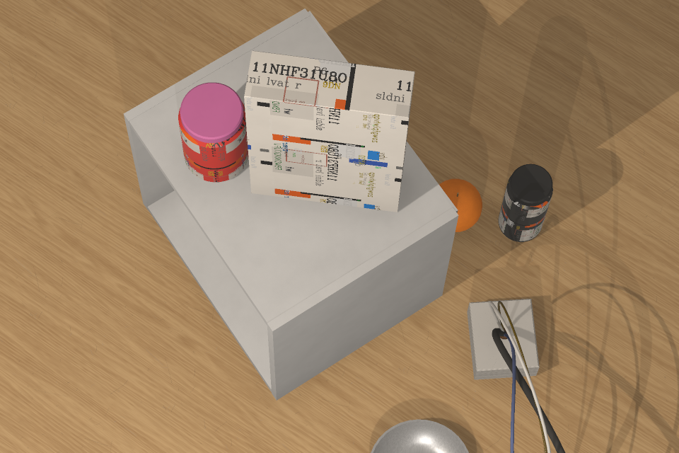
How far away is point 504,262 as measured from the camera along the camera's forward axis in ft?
8.681

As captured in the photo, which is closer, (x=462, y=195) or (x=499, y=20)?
(x=462, y=195)

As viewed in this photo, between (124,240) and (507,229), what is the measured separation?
0.555 meters

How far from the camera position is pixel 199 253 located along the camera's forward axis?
2.630m

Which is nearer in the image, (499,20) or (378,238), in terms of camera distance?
(378,238)

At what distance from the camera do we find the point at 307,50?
2.424 m

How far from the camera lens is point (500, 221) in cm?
264.4

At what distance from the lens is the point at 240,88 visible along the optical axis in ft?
7.880

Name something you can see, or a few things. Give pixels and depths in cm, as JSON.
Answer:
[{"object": "box", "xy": [327, 129], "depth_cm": 213.4}]

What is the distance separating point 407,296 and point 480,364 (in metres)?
0.143

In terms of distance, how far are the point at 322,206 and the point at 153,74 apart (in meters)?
0.524

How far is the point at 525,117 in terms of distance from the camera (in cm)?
273.2

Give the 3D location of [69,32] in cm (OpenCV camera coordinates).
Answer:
(-41.1, -29.6, 277.3)

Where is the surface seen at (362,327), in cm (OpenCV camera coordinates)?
(3.2, 13.9, 251.3)

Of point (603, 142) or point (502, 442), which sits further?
point (603, 142)

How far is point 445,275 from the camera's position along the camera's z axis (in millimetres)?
2545

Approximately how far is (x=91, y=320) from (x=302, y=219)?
0.432 meters

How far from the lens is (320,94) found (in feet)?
6.835
